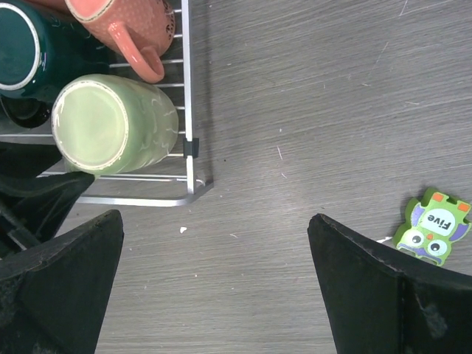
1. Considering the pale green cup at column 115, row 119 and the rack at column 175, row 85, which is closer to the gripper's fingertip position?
pale green cup
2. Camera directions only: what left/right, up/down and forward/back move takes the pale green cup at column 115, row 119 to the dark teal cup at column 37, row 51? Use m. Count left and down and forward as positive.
[0.068, -0.059, 0.010]
